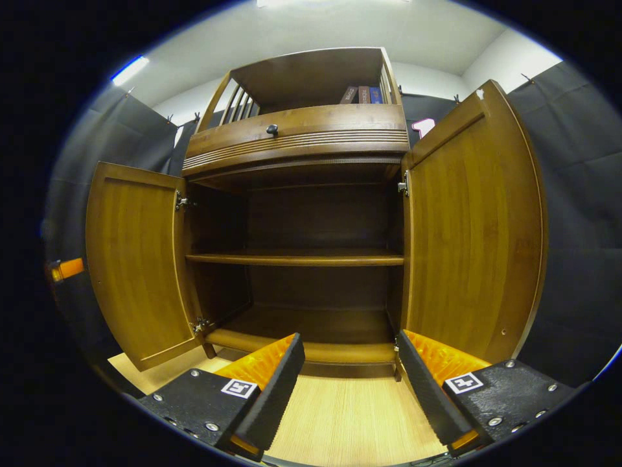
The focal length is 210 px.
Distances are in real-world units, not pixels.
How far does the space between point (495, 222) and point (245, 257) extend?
479 mm

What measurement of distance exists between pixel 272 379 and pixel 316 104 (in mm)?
1083

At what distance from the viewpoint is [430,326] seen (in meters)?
0.242

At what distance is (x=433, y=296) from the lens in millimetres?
247

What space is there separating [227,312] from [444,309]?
69.8 cm

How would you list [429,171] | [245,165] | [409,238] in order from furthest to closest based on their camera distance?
[245,165] → [409,238] → [429,171]

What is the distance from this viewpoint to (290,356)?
0.116m

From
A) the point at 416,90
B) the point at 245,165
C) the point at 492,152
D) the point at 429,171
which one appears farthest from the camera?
the point at 416,90

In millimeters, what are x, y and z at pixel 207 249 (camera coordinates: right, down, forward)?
(-338, 55, 607)

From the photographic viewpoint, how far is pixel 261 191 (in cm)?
81.6

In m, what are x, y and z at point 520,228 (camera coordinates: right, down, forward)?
(0.148, -0.005, 0.090)

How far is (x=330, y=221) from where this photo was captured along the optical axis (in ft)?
2.497

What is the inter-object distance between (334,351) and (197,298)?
1.402ft

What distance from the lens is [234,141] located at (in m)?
0.460

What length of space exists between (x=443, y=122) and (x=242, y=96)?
89.7 cm

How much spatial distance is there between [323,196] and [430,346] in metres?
0.714

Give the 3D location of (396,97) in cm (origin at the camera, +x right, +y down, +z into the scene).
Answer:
(19.3, -39.2, 38.0)

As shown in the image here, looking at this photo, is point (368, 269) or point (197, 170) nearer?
point (197, 170)

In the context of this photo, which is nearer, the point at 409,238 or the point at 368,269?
the point at 409,238

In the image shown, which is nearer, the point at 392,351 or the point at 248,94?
the point at 392,351

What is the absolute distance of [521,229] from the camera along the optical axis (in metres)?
0.089

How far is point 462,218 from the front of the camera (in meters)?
0.178

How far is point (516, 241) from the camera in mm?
95
